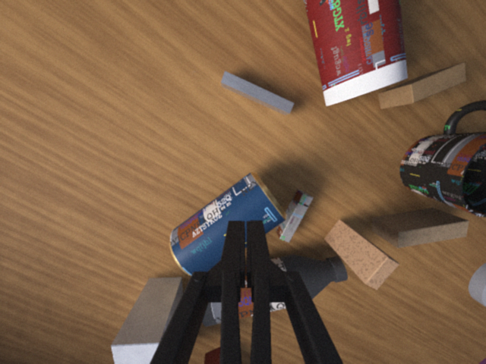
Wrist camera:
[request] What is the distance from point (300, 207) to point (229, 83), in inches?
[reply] 6.4
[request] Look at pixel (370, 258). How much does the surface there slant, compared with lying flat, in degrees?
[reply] 90
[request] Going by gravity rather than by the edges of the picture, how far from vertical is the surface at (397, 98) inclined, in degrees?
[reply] 0
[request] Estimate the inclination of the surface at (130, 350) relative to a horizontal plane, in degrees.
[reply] 0
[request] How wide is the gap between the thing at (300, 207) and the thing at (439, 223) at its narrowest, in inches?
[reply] 4.2
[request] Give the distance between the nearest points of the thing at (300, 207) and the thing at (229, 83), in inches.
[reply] 3.7
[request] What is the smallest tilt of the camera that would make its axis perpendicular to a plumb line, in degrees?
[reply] 75
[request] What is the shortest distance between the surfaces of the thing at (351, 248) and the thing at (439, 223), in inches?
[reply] 1.4
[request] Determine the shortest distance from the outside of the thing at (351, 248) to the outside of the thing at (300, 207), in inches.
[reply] 2.2
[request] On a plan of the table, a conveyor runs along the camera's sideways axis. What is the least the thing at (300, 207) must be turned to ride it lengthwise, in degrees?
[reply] 66
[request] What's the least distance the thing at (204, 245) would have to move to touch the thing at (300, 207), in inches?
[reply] 0.6
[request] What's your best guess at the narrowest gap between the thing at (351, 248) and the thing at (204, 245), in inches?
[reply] 3.4
